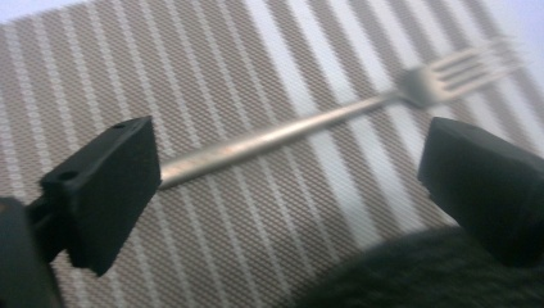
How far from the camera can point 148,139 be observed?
0.083 m

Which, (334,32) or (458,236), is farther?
(334,32)

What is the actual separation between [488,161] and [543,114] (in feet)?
0.423

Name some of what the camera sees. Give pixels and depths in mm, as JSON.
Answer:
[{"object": "striped placemat", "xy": [212, 58], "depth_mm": 143}, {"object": "metal fork", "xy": [282, 132], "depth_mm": 137}]

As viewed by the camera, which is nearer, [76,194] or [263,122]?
[76,194]

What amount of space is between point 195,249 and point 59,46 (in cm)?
11.9

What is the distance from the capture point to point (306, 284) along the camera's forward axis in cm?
12.2

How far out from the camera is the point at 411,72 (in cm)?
15.1

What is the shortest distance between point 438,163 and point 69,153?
0.148 m

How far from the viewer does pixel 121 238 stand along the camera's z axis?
72 mm

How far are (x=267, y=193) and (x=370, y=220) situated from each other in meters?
0.050

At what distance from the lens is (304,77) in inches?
5.72

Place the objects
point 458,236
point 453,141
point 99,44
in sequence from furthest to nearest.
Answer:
point 99,44, point 458,236, point 453,141

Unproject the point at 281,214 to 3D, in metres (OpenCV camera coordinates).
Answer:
(0.004, 0.028, 0.128)

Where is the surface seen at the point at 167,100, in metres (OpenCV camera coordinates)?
(-0.051, -0.026, 0.135)

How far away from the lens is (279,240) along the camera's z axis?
0.125m

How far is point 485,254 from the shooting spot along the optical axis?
11.4cm

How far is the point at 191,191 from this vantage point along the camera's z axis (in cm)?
12.6
